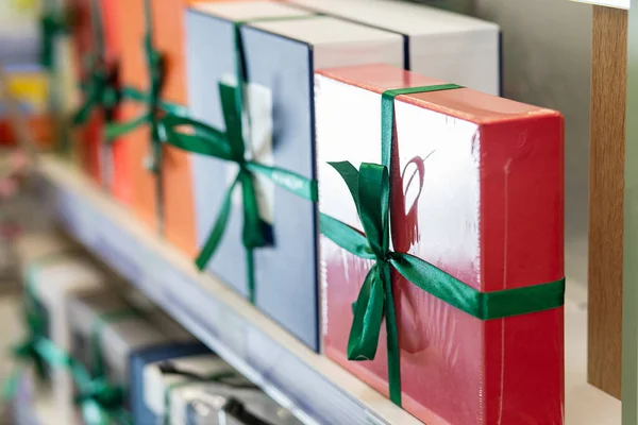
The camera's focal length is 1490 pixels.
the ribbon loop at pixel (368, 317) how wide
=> approximately 1.8 cm
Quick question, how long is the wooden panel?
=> approximately 24.1 cm
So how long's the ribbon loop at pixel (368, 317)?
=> approximately 6.2 cm
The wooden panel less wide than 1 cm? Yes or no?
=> no
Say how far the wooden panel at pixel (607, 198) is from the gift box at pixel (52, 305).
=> approximately 79.3 cm
